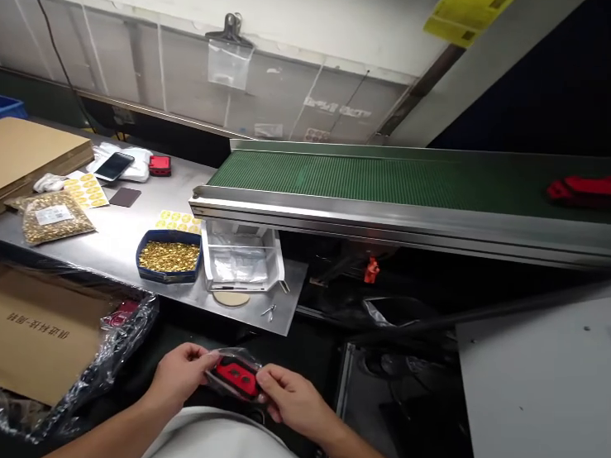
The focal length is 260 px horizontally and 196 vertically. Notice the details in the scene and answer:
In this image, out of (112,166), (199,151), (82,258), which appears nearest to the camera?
(82,258)

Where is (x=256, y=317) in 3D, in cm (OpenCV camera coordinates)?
(-12.0, 29.4, 61.6)

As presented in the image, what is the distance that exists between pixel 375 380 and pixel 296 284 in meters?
0.875

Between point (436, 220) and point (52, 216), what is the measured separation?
0.946 metres

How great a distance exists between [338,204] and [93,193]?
736 mm

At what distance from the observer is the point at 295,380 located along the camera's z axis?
34.7cm

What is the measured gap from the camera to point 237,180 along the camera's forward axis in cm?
69.5

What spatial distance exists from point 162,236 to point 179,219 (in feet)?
0.494

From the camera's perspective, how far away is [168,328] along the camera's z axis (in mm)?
1064

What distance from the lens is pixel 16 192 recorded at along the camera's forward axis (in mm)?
554

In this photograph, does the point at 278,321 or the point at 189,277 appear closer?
the point at 189,277

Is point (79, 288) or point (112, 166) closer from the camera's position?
point (79, 288)

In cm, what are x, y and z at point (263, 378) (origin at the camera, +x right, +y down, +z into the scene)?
(-5.8, 28.9, 34.9)

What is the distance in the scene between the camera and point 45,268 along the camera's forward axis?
504 millimetres

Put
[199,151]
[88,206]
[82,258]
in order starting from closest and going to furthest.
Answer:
[82,258], [88,206], [199,151]

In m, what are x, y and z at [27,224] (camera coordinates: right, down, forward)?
(-0.737, -0.025, 0.517)

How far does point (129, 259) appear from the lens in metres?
0.584

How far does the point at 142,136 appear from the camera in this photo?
1.154 meters

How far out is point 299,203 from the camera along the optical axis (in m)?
0.641

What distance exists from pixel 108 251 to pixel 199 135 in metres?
0.895

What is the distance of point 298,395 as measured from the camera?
32.3cm

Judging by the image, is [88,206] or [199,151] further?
[199,151]

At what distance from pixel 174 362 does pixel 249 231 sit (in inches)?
21.97
